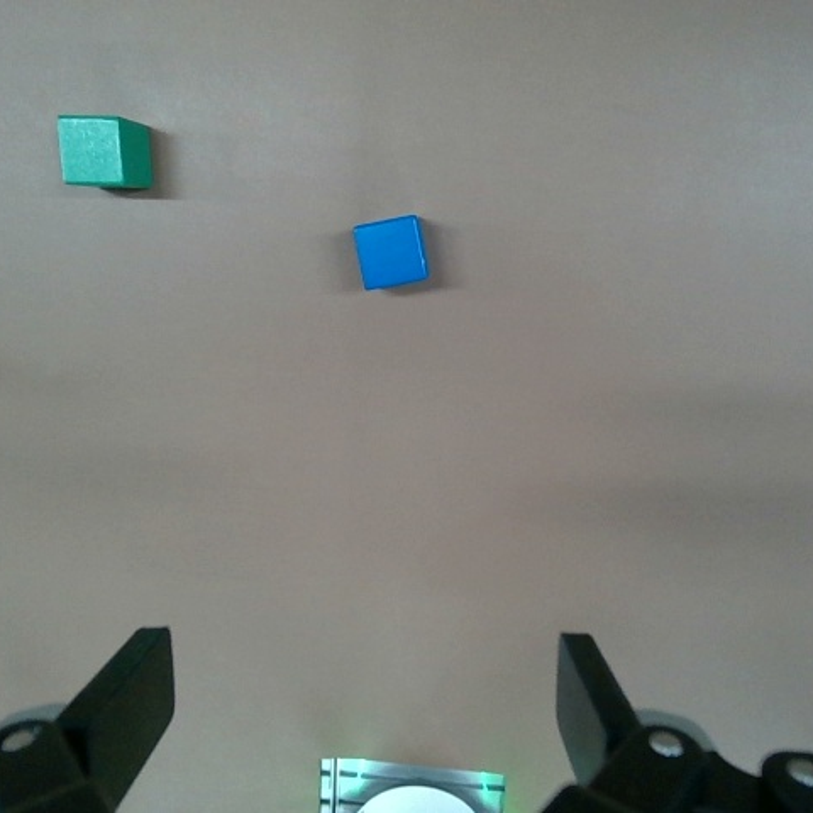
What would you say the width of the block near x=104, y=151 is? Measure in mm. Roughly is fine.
65
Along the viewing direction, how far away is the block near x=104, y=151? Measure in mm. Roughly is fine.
491
